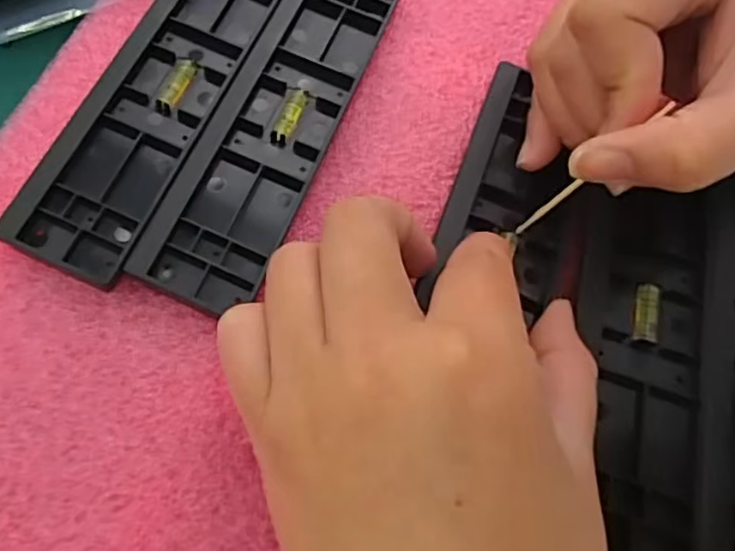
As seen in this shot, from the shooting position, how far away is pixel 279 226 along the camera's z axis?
220 millimetres

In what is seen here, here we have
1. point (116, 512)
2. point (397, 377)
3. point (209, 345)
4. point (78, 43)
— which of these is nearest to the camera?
point (397, 377)

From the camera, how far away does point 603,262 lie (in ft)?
0.79

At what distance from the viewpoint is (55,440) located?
18.4 cm

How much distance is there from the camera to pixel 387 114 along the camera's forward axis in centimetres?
24.7

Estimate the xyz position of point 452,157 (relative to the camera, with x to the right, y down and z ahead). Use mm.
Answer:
(31, -45, 246)

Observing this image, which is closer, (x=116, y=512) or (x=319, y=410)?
(x=319, y=410)

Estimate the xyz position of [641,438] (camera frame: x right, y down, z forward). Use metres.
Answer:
(0.082, 0.049, 0.217)

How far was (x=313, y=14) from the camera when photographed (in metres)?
0.26

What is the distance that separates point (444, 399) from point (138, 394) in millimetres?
101

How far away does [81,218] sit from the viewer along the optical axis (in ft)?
0.66

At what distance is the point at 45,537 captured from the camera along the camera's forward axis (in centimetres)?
17.5

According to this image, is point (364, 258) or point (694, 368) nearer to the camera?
point (364, 258)

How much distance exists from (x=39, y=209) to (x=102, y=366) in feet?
0.18

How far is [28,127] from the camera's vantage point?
8.34 inches

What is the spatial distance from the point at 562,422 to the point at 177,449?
10.7cm

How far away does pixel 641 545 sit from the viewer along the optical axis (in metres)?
0.20

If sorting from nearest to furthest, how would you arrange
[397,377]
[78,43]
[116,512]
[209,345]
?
[397,377], [116,512], [209,345], [78,43]

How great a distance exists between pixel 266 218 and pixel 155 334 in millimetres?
53

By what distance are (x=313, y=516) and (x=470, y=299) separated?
2.43 inches

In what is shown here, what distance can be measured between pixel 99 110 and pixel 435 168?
12.4 cm

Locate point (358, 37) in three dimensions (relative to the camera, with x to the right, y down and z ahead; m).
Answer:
(-0.003, -0.097, 0.256)

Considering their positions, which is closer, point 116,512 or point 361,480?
point 361,480
